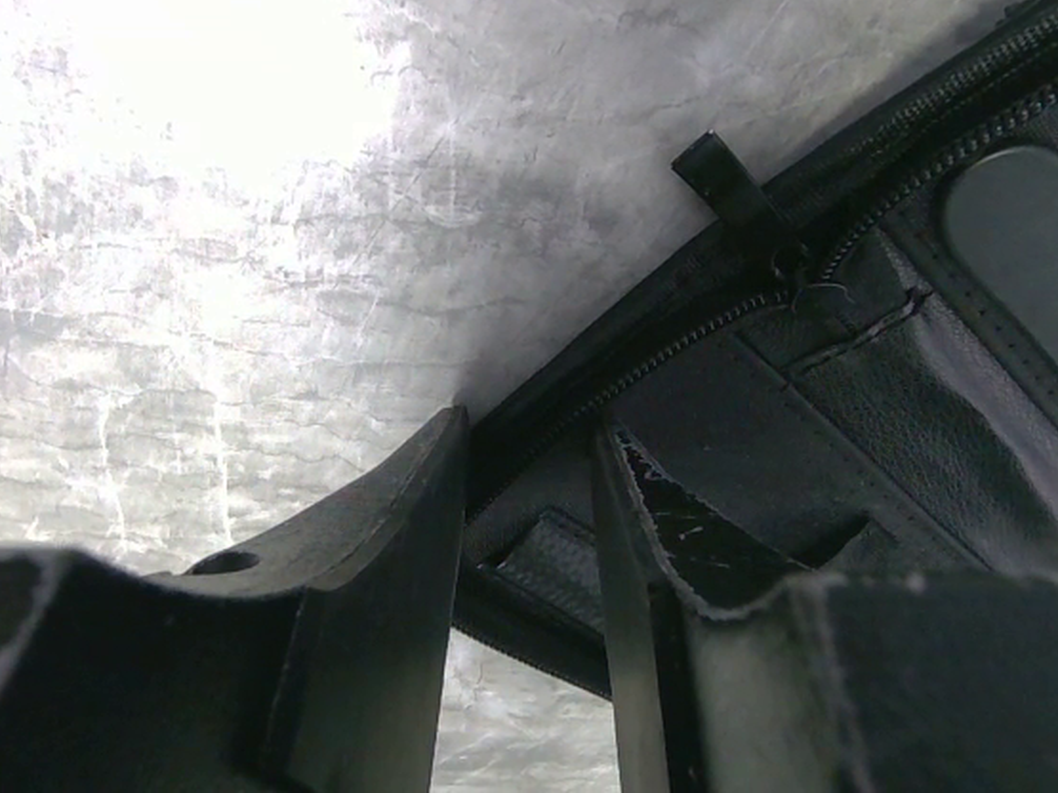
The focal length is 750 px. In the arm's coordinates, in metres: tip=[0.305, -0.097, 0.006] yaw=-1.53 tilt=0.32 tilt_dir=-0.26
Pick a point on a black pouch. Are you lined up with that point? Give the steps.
Black pouch: pixel (874, 450)
Going straight down, the gripper lands at: (534, 428)
Error right in the picture ≈ 0.073 m
Error up in the picture ≈ -0.011 m
Picture right, in the arm's axes = (cos(yaw), sin(yaw)) = (cos(-1.53), sin(-1.53)) = (0.041, -0.999)
Picture up, in the arm's axes = (-sin(yaw), cos(yaw)) = (0.999, 0.041)
Move = error right * picture right + error up * picture up = 0.073 * (0.041, -0.999) + (-0.011) * (0.999, 0.041) = (-0.008, -0.073) m
New position = tip + move = (0.305, -0.097) + (-0.008, -0.073) = (0.297, -0.170) m
Length of the move = sqrt((-0.008)^2 + (-0.073)^2) = 0.073 m
Lined up (within 0.02 m)? 0.073 >= 0.02, so no
